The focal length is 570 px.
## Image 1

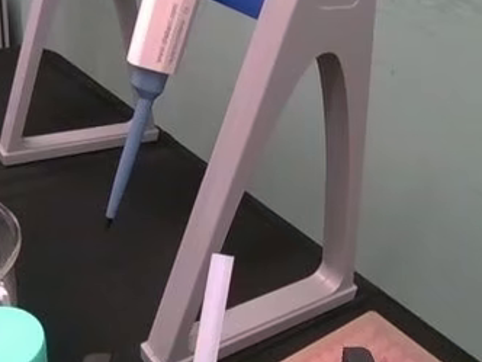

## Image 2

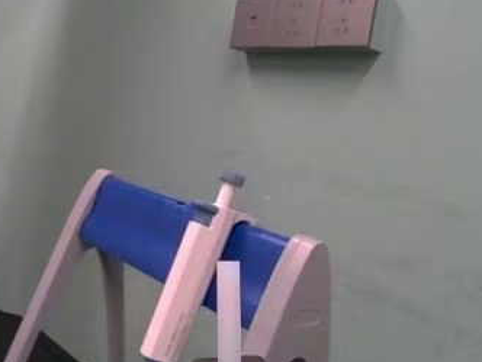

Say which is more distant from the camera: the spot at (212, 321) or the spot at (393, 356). The spot at (212, 321).
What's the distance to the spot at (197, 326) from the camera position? About 98.4 centimetres.
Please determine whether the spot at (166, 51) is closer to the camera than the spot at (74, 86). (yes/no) Yes.
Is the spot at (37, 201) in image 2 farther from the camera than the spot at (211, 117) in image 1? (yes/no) Yes.
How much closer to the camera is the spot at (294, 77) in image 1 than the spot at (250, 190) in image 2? 66.0 centimetres.
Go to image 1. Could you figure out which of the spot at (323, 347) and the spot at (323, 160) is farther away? The spot at (323, 160).
